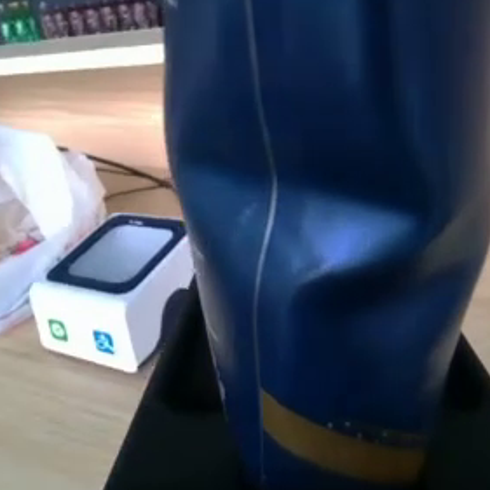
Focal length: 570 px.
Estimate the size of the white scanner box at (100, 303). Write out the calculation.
True span ~ 12.1 cm
Edges: (73, 356), (146, 217)
Apparent span = sqrt((146 - 73)**2 + (356 - 217)**2) = 157 px
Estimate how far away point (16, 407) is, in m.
0.39
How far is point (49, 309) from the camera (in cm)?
40.5
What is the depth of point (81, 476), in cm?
32.6
